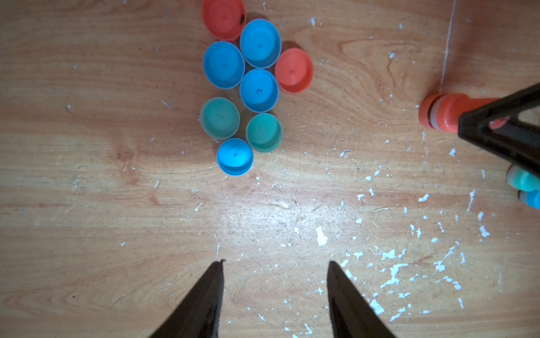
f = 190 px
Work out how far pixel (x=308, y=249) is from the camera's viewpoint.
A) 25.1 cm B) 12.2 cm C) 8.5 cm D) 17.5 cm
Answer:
D
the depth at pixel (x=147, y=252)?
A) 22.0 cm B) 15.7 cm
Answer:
B
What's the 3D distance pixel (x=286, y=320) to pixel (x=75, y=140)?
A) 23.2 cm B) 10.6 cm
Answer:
A
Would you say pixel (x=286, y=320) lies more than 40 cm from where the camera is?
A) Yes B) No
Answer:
B
